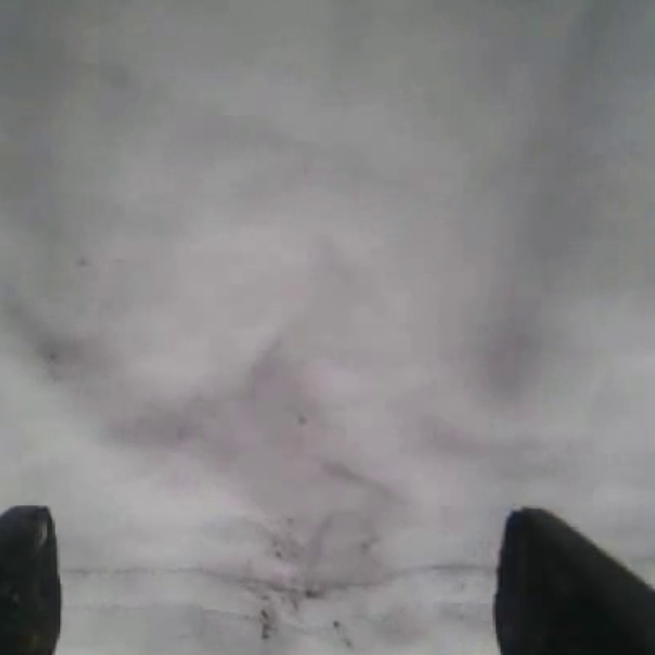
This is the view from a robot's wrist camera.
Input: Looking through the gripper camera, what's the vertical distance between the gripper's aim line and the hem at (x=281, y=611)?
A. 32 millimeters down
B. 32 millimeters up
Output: A. 32 millimeters down
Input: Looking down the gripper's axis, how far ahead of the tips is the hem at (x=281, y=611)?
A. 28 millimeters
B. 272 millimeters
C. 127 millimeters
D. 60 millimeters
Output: A. 28 millimeters
